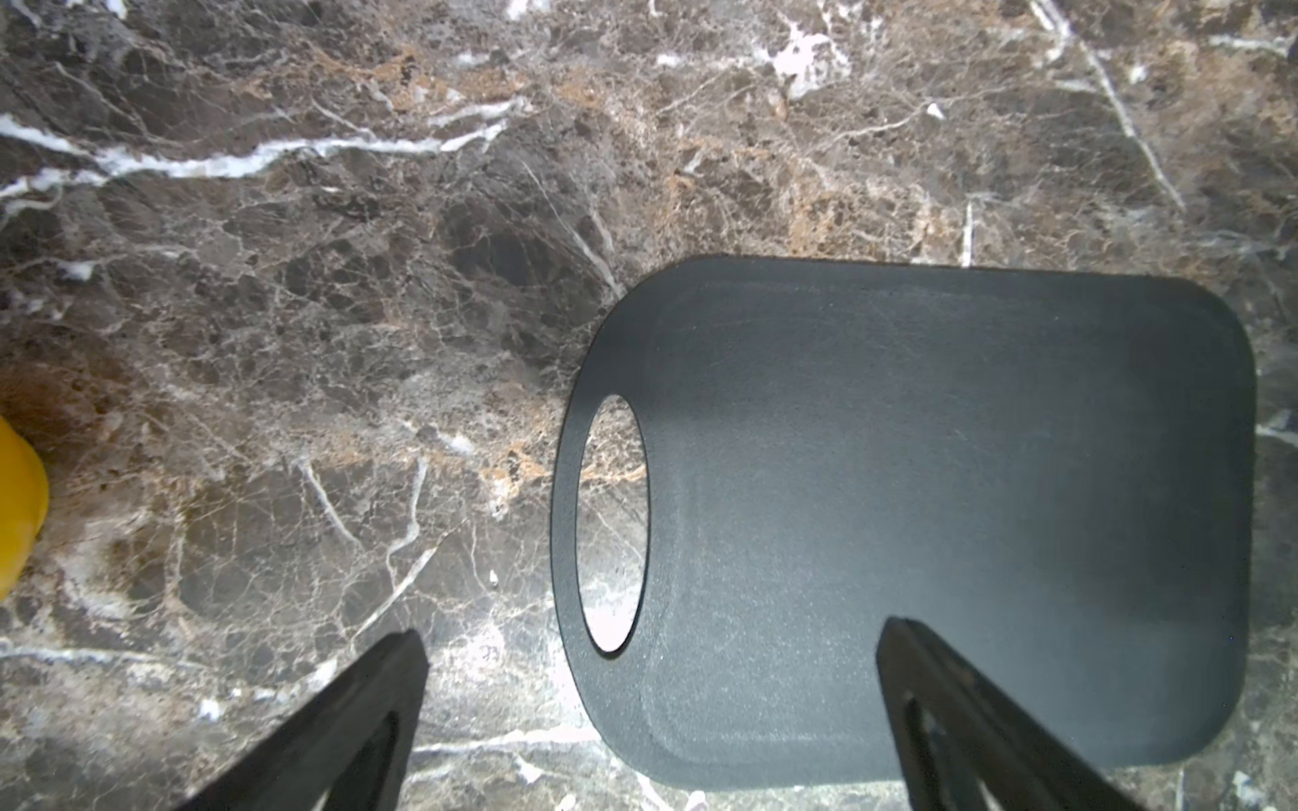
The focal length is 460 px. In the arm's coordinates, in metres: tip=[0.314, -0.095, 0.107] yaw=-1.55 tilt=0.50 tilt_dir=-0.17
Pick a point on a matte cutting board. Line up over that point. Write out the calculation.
Matte cutting board: pixel (957, 449)
Where the gripper would land: (614, 527)
Gap right in the image ≈ 0.152 m
Gap up in the image ≈ 0.029 m
Image right, in the arm's axes = (cos(yaw), sin(yaw)) = (cos(-1.55), sin(-1.55)) = (0.021, -1.000)
Image up, in the arm's axes = (-sin(yaw), cos(yaw)) = (1.000, 0.021)
Move = gap right × image right + gap up × image up = 0.152 × (0.021, -1.000) + 0.029 × (1.000, 0.021) = (0.032, -0.151) m
New position = tip + move = (0.314, -0.095) + (0.032, -0.151) = (0.346, -0.246) m
Distance to move = √(0.032² + (-0.151)²) = 0.154 m
Lined up before the move (within 0.02 m)? 0.154 ≥ 0.02, so no
